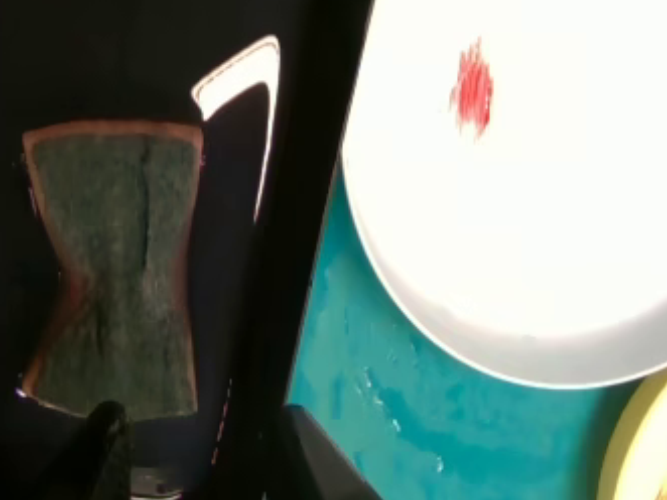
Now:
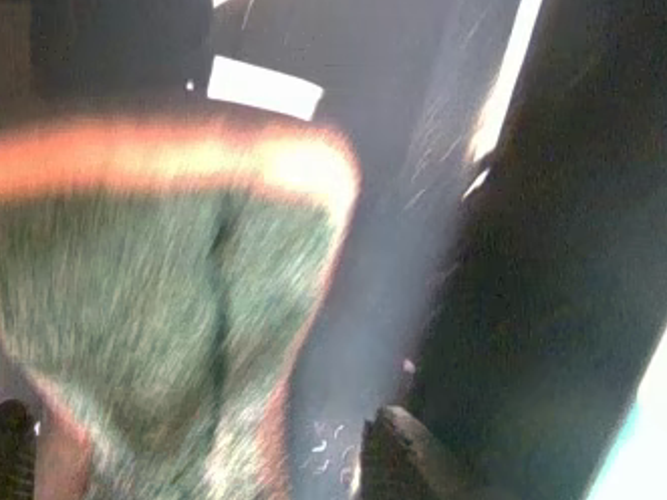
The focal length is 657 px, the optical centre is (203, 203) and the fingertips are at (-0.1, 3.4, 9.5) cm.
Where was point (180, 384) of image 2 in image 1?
[127, 223]
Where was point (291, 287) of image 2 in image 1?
[175, 181]
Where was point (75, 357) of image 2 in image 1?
[83, 216]
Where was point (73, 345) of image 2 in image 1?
[83, 209]
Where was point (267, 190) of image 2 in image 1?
[163, 135]
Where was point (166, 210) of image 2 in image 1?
[120, 141]
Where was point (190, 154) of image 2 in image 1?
[130, 126]
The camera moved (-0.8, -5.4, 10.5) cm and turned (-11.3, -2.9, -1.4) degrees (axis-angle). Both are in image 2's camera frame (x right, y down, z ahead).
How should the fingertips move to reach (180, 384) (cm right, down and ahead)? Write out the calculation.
Same point in image 1: (127, 223)
Lens distortion: small
Without the rotation = (127, 223) rotated by (11.3, 2.9, 1.4) degrees = (161, 91)
Disparity in y = 91 - 384 = -293 px
Pixels from centre = 91 - 203 = -112 px
Depth = (focal length * move down - pixels from centre * move ahead) / disparity = (657 * (-5.4) - (-112) * 10.5) / (-293) = (-3547.8 - (-1176)) / (-293) = -2371.8 / (-293) = 8.1 cm
Right of the camera = (x - centre x) * depth / focal length = (180 - 203) * 8.1 / 657 = -0.3 cm
Down from the camera = (y - centre y) * depth / focal length = (384 - 203) * 8.1 / 657 = 2.2 cm
Offset = (right, down, depth) - fingertips = (-0.3, 2.2, 8.1) - (-0.1, 3.4, 9.5) = (-0.2, -1.2, -1.4) cm
Would closing now pinch that exact spot? maybe
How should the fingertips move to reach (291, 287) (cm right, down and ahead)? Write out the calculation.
Same point in image 1: (175, 181)
Lens distortion: small
Without the rotation = (175, 181) rotated by (11.3, 2.9, 1.4) degrees = (210, 48)
Disparity in y = 48 - 287 = -239 px
Pixels from centre = 48 - 203 = -155 px
Depth = (focal length * move down - pixels from centre * move ahead) / disparity = (657 * (-5.4) - (-155) * 10.5) / (-239) = (-3547.8 - (-1627.5)) / (-239) = -1920.3 / (-239) = 8.0 cm
Right of the camera = (x - centre x) * depth / focal length = (291 - 203) * 8.0 / 657 = 1.1 cm
Down from the camera = (y - centre y) * depth / focal length = (287 - 203) * 8.0 / 657 = 1.0 cm
Offset = (right, down, depth) - fingertips = (1.1, 1.0, 8.0) - (-0.1, 3.4, 9.5) = (1.2, -2.4, -1.5) cm
Would closing now pinch that exact spot? no
